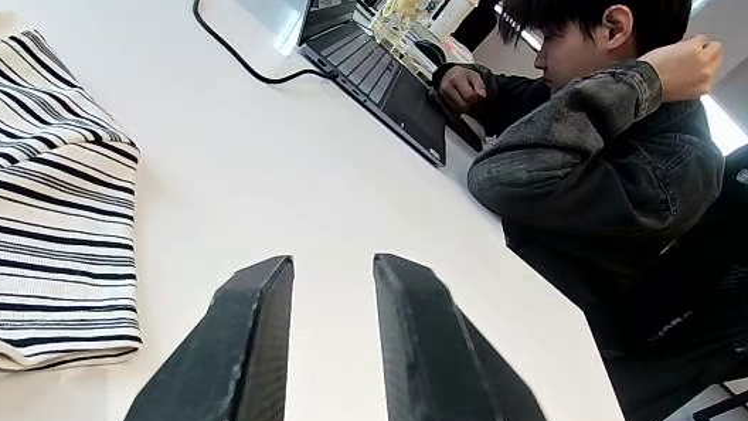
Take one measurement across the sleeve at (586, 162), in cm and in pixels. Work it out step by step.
Real size ≈ 20.5 cm
Opposite edges: (542, 105), (642, 232)
Size in pixels = √((642 − 542)² + (232 − 105)²) = 162 px
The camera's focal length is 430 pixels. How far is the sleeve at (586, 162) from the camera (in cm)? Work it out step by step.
Distance from the camera = focal length × real size ÷ size in pixels = 430 × 20.5 ÷ 162 = 54.4 cm
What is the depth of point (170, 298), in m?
0.198
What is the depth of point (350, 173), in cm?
39.4
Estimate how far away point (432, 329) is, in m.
0.066
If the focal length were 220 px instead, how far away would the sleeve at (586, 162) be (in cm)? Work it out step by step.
Distance from the camera = focal length × real size ÷ size in pixels = 220 × 20.5 ÷ 162 = 27.8 cm
